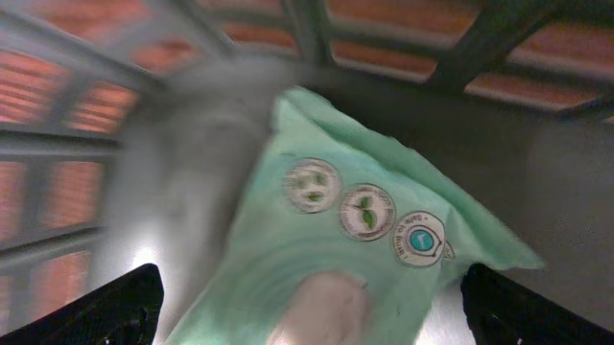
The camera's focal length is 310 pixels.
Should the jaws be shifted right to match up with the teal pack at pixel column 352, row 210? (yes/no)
Yes.
